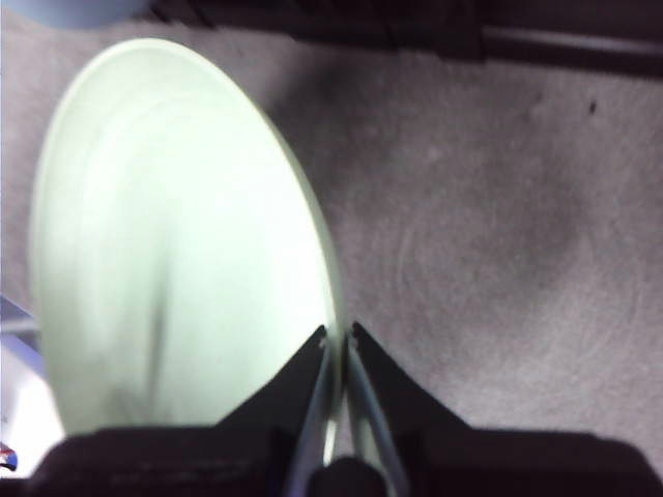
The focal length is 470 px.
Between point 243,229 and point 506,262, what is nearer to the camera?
point 243,229

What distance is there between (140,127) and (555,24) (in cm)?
18.7

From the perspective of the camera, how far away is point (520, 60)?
23.1cm

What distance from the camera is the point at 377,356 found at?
10.8 centimetres

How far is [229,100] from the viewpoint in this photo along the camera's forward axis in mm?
158

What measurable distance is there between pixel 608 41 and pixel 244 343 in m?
0.196

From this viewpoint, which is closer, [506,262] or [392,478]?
[392,478]

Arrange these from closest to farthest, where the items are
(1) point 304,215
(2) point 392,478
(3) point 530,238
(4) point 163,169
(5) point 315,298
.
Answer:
(2) point 392,478, (1) point 304,215, (5) point 315,298, (4) point 163,169, (3) point 530,238

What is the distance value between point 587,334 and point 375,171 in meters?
0.137

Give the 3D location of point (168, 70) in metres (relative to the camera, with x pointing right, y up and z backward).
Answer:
(-0.060, 0.061, -0.163)

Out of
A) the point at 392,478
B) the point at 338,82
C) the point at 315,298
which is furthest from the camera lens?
the point at 338,82

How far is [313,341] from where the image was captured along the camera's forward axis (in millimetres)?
116

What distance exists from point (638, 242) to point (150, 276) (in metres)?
0.219

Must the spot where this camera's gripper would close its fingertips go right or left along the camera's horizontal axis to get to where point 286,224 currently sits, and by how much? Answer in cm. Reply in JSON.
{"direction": "left", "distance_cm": 1.9}

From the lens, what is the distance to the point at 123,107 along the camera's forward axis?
0.606 feet

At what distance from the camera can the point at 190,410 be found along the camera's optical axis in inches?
7.79

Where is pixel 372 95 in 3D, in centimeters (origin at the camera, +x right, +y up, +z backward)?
(1.9, 8.8, -27.2)

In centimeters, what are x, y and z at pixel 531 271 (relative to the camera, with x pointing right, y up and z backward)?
(9.4, -1.2, -23.0)

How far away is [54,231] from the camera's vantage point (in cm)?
21.6

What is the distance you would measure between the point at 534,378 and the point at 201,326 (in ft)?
0.521

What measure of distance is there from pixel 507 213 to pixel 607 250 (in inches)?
1.86

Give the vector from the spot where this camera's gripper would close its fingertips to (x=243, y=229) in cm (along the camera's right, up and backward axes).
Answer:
(-3.7, 3.6, -5.1)

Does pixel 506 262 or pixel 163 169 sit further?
pixel 506 262

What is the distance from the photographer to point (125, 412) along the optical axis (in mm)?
213

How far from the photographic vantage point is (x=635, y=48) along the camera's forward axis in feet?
0.635

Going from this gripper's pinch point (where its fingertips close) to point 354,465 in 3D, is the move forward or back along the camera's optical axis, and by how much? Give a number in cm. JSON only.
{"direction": "back", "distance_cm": 5.2}

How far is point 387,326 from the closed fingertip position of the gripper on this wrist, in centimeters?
14.6
